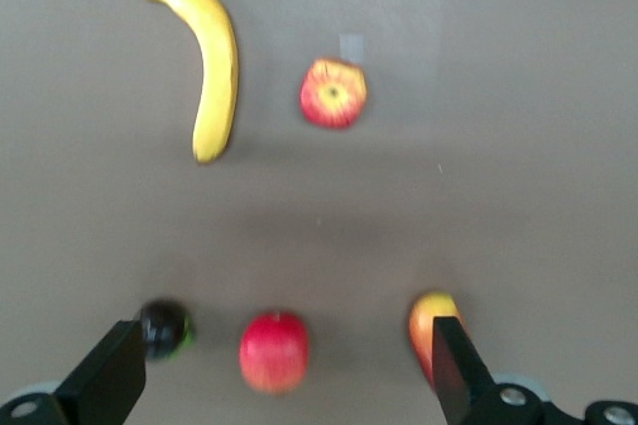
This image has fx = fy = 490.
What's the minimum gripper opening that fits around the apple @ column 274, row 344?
2.9 inches.
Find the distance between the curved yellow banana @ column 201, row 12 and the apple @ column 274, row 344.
13.9 inches.
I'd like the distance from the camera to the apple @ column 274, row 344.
20.3 inches.
